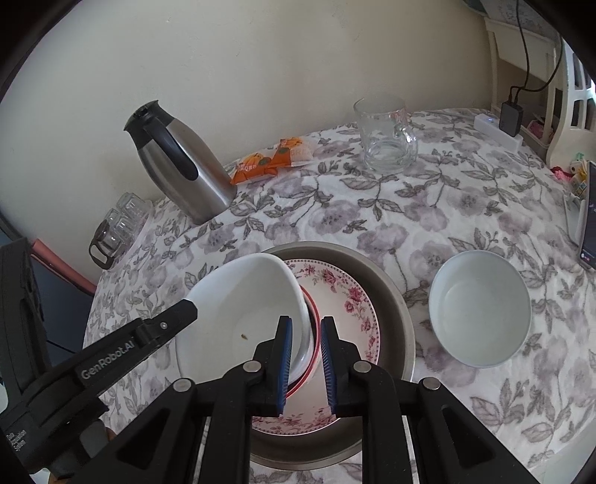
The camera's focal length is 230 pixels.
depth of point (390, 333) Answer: about 17.6 cm
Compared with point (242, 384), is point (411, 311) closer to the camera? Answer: nope
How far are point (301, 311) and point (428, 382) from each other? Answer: about 8.6 cm
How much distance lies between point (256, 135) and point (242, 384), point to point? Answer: about 58.7 cm
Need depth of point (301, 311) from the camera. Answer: about 13.6 cm
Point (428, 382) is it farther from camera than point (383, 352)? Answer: nope
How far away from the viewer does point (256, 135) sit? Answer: about 51.4 cm
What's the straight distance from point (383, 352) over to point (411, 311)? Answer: about 8.1 cm
